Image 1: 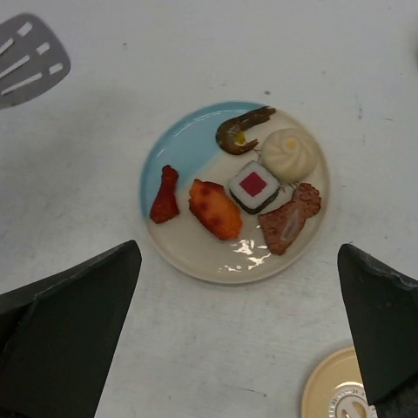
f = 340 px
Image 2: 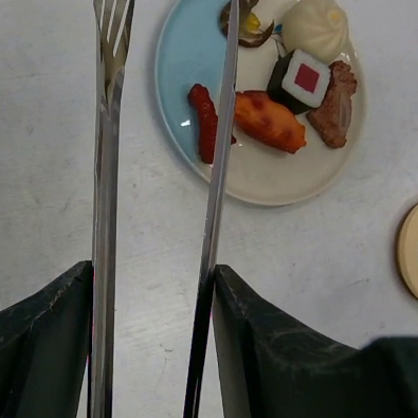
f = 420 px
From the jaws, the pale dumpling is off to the right as seen in the photo.
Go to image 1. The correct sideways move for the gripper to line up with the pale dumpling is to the right.
